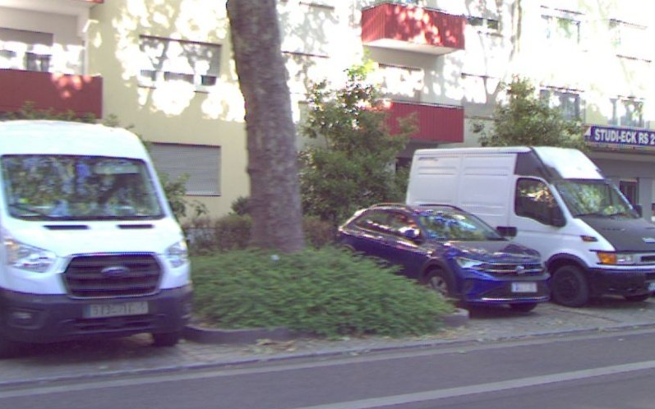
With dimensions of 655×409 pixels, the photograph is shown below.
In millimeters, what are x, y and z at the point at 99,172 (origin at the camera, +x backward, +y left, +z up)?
(-9821, 2809, 372)

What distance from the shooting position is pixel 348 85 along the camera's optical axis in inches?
839

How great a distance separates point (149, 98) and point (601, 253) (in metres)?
12.9

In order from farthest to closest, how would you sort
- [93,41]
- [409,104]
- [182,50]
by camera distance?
[409,104], [182,50], [93,41]

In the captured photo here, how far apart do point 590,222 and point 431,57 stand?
14.6 metres

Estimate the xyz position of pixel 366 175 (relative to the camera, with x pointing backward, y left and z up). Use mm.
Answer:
(-21178, -995, 740)

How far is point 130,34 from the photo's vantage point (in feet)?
68.8

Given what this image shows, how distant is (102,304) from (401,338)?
12.0 ft

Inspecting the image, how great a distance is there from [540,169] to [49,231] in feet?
28.5

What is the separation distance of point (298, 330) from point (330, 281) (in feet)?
3.24

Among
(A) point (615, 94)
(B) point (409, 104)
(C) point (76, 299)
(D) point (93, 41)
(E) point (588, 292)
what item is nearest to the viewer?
(C) point (76, 299)

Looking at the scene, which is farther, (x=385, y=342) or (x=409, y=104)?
(x=409, y=104)

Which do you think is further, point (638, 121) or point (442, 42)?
point (638, 121)

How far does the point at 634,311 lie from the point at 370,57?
1191 cm

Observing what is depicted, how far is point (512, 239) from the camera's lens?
12108 mm

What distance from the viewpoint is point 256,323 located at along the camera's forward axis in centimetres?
902

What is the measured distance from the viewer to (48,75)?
62.7 feet

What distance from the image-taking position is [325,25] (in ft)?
80.1

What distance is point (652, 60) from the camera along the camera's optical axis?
108ft

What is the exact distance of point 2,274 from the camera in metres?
7.40

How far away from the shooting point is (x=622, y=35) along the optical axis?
3264 centimetres

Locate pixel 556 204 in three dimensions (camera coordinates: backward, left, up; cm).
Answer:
(-1319, -366, -1)

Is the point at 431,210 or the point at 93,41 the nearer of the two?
the point at 431,210
